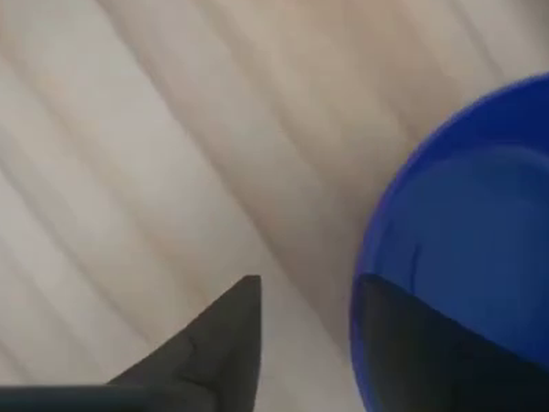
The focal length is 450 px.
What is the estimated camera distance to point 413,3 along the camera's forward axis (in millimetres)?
152

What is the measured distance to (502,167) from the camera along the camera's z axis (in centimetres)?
14.2

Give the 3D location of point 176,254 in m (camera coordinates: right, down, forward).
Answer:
(-0.033, 0.016, 0.149)

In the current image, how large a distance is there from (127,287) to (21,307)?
0.116 feet

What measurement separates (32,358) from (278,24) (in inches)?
5.44

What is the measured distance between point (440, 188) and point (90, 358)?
129 mm

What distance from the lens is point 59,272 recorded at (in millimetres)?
146

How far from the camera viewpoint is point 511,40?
0.510ft

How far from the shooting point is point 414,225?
14.4cm

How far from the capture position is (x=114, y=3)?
0.14m

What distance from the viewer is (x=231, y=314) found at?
0.261 ft

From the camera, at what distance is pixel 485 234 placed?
14.7 cm

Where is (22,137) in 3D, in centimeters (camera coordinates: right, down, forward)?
(-8.2, -2.2, 14.4)

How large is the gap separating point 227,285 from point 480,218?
0.09 meters

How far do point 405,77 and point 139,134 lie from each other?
91mm

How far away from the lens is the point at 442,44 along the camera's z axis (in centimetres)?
15.3

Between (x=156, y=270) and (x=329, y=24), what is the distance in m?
0.10

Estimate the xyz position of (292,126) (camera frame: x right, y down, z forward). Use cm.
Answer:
(0.6, -2.7, 15.1)
